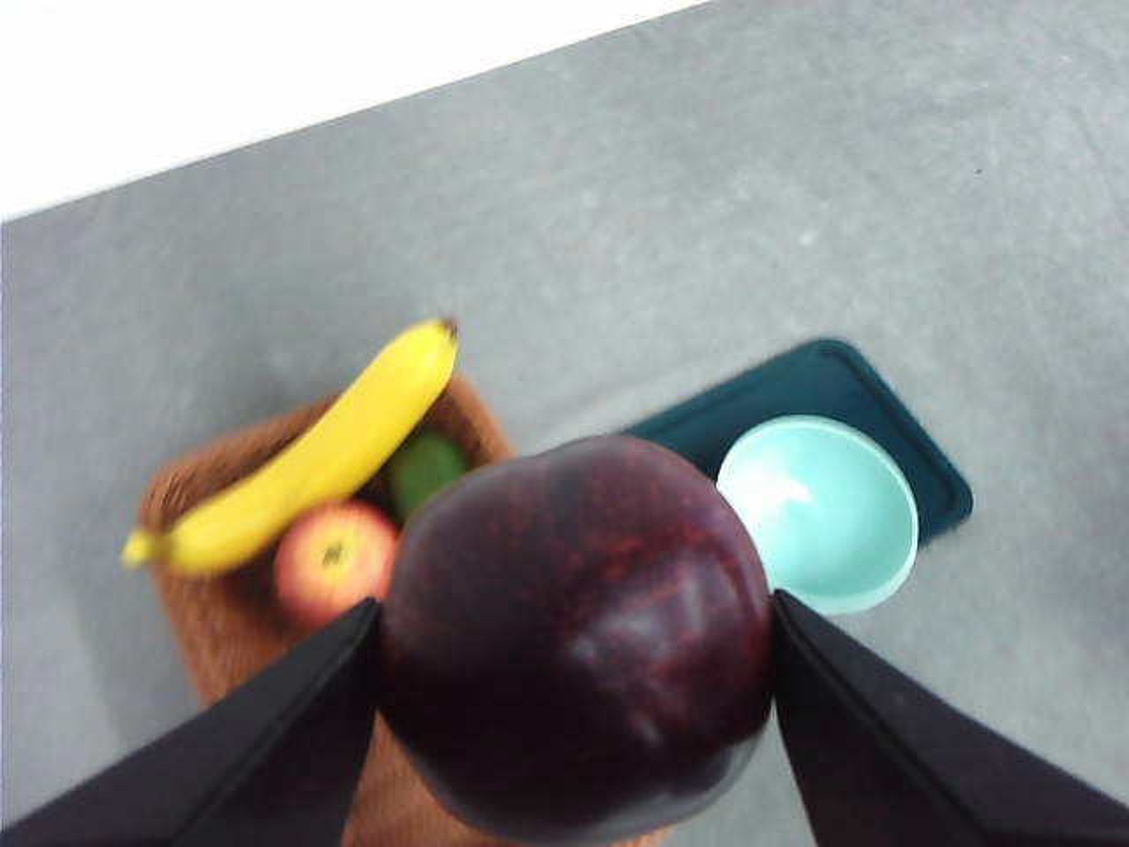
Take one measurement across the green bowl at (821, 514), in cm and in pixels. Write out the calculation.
Physical size ≈ 12.7 cm
Edges: (778, 418), (875, 604)
Size in the image = √((875 - 778)² + (604 - 418)²) = 210 px
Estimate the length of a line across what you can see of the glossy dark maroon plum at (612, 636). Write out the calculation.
Physical size ≈ 5.3 cm
Edges: (379, 700), (767, 594)
Size in the image = √((767 - 379)² + (700 - 594)²) = 402 px
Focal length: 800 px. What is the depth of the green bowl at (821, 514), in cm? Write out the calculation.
Distance from the camera = focal length × physical size / size in the image = 800 × 12.7 / 210 = 48.4 cm
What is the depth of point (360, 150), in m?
0.65
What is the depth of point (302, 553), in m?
0.41
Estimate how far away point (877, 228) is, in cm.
65.9
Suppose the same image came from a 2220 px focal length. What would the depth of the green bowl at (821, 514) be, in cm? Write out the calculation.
Distance from the camera = focal length × physical size / size in the image = 2220 × 12.7 / 210 = 134.3 cm
